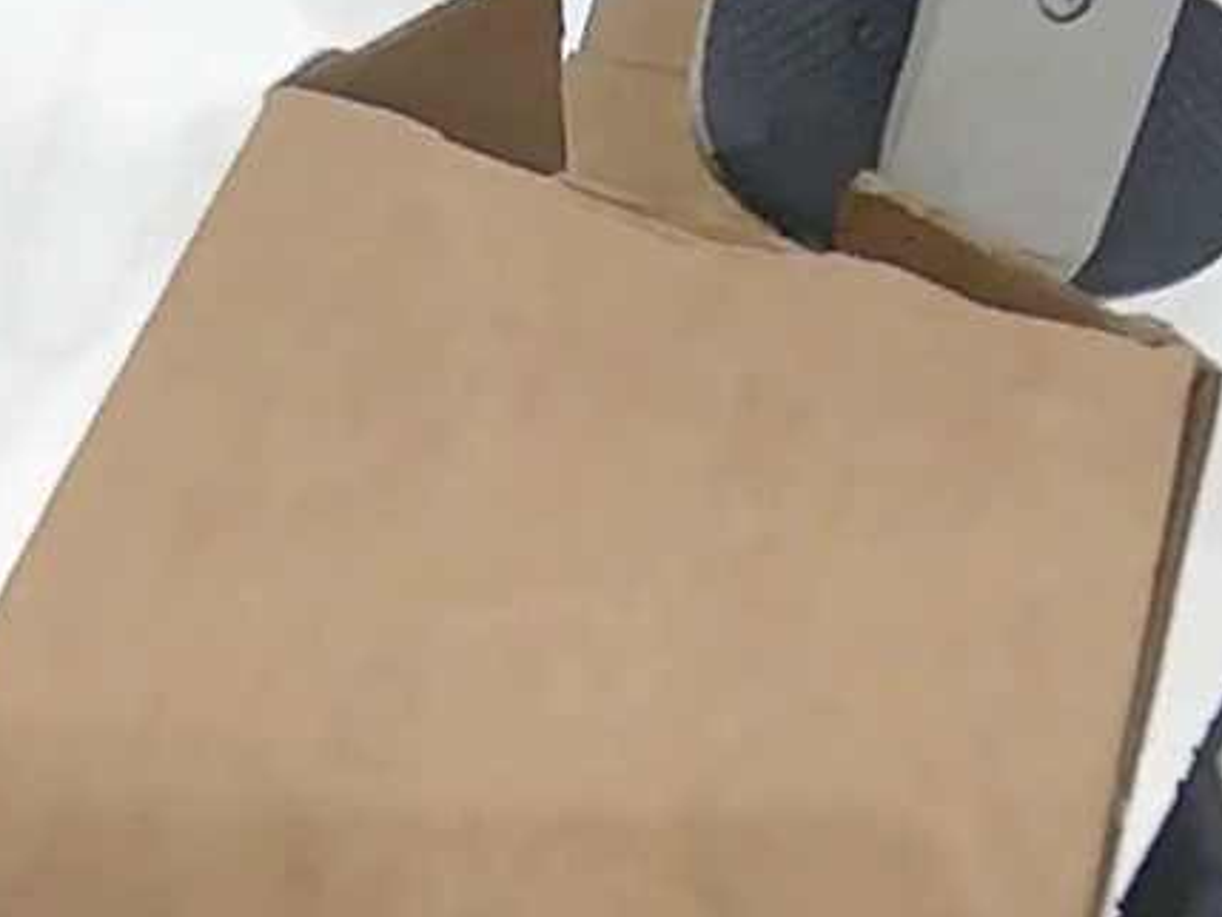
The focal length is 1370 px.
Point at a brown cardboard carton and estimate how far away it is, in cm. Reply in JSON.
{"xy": [548, 710], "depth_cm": 9.0}
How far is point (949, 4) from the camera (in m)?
0.117
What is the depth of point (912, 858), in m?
0.088
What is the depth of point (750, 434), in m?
0.099
